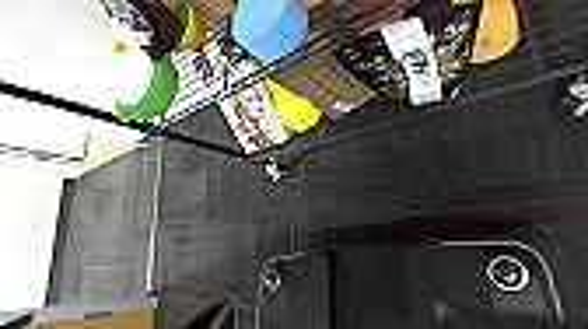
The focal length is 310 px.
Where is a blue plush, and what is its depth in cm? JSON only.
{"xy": [271, 22], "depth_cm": 45.7}
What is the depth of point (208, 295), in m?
1.419
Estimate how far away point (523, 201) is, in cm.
75.5
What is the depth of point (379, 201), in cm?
98.7
